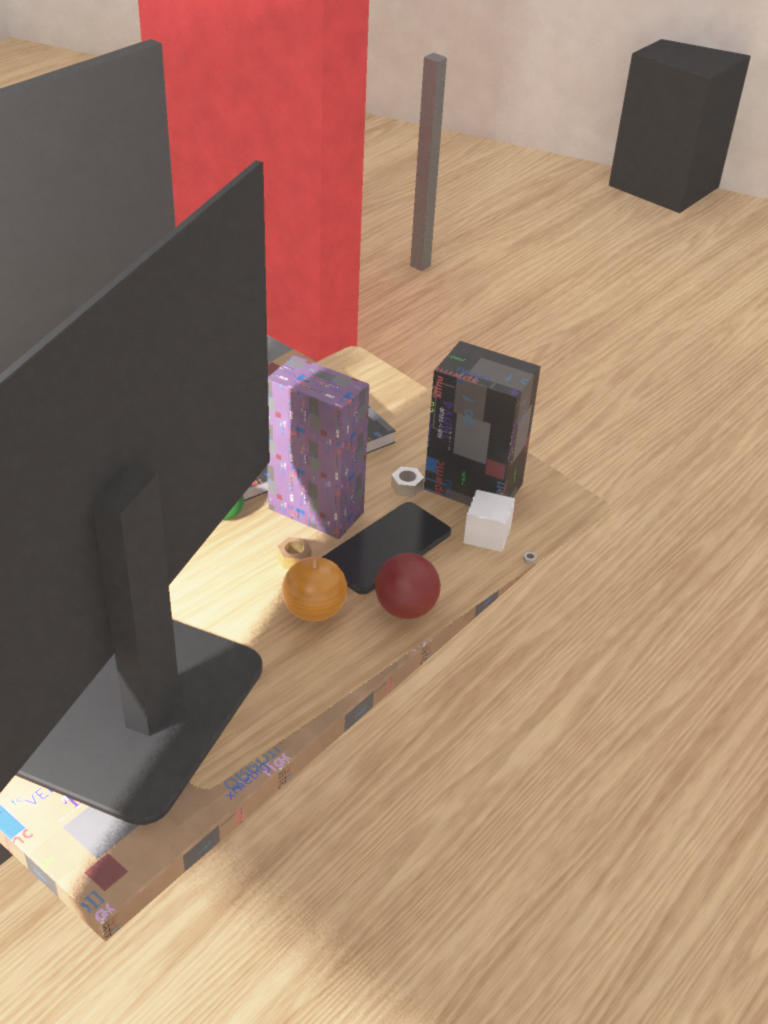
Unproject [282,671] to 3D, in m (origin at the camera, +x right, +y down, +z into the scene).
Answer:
(-0.099, 0.155, 1.195)

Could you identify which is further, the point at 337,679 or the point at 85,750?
the point at 337,679

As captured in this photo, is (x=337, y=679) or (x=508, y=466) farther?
(x=508, y=466)

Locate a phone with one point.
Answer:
(386,543)

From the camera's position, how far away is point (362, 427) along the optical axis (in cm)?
128.4

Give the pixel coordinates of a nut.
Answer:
(293, 548)

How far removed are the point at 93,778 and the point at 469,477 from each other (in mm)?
529

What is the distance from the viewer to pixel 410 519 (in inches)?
53.51

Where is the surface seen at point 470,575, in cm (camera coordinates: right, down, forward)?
(9.2, 6.8, 130.8)

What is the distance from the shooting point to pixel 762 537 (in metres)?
2.760

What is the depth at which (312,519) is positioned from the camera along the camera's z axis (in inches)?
52.92

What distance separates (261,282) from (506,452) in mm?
349

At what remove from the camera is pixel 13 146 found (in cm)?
141.4

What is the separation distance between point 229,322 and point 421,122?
2.396 metres

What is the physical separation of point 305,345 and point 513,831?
1.378 meters

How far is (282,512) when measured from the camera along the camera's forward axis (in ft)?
4.474

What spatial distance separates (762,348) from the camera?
334.5cm

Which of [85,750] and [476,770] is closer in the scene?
[85,750]

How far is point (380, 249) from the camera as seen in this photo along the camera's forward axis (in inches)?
144.06
